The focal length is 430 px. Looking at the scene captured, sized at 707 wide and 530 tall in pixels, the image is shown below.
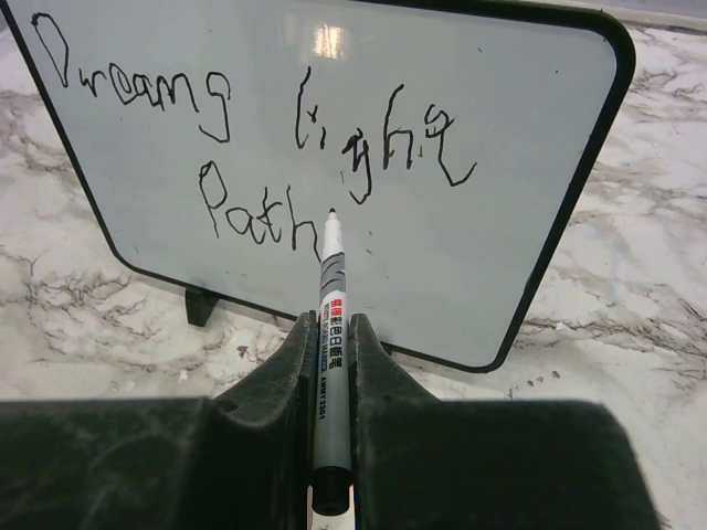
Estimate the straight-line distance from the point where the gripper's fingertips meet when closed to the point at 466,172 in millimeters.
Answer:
96

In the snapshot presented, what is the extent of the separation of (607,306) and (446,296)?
0.501 ft

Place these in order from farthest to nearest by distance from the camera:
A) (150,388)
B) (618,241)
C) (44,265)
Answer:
(44,265) → (618,241) → (150,388)

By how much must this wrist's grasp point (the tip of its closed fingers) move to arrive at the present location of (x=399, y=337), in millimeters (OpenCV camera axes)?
(34, 26, 139)

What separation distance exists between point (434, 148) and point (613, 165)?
27.5 centimetres

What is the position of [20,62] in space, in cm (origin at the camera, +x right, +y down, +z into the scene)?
(-41.0, -25.1, 52.1)

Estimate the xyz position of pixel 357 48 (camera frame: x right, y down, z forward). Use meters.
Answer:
(0.000, -0.093, 0.182)

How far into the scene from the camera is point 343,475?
9.1 cm

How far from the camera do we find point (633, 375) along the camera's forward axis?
0.294 meters

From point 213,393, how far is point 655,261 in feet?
1.150

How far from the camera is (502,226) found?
0.679 ft

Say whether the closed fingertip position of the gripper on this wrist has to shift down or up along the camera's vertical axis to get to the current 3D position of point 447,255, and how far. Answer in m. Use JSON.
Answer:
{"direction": "up", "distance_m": 0.026}

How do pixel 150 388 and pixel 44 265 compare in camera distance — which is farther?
pixel 44 265

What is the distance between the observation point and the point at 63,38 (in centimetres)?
22.0

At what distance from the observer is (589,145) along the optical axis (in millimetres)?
171

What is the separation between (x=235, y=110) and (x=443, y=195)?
0.368 feet

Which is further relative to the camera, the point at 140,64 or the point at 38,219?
the point at 38,219

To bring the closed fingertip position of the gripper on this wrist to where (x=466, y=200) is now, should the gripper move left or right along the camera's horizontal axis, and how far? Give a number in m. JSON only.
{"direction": "right", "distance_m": 0.058}

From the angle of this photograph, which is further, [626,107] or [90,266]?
[626,107]

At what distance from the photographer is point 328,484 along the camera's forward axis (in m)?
0.090

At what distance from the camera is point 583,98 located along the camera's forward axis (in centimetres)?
16.2

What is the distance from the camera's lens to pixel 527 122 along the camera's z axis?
17.5 centimetres

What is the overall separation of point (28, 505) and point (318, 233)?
0.230 meters

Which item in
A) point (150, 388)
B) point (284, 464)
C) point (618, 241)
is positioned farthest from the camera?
point (618, 241)

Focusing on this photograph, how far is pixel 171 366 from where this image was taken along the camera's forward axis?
319mm

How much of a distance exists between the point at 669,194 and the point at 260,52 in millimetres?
357

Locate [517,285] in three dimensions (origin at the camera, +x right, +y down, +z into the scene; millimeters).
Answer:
(84, 9, 227)
